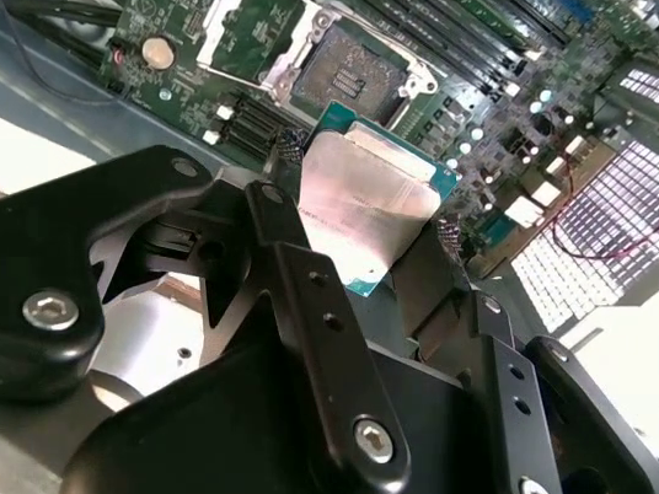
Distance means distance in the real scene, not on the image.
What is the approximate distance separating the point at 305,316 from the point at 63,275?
36mm

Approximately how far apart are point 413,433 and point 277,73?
27.4 cm

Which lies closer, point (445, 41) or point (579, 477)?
point (579, 477)

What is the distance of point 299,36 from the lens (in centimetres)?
29.5

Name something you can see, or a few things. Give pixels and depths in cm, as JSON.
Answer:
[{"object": "cpu", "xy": [366, 207], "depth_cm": 14.6}]

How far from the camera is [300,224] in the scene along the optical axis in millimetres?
106

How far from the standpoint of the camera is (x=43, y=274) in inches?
2.59

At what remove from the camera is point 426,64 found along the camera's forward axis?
314mm

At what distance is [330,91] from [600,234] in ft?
0.62

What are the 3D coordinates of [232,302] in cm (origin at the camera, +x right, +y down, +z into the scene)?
(-1.9, 1.1, 9.8)

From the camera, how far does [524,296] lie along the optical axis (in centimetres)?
32.2

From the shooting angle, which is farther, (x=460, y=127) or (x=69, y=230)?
(x=460, y=127)

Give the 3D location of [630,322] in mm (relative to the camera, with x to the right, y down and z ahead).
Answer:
(148, 37, 242)

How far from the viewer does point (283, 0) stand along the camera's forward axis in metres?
0.29

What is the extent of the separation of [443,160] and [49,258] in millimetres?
310

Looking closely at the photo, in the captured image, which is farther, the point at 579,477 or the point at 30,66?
the point at 30,66

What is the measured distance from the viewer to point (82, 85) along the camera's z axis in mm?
308

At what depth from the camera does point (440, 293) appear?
0.13m
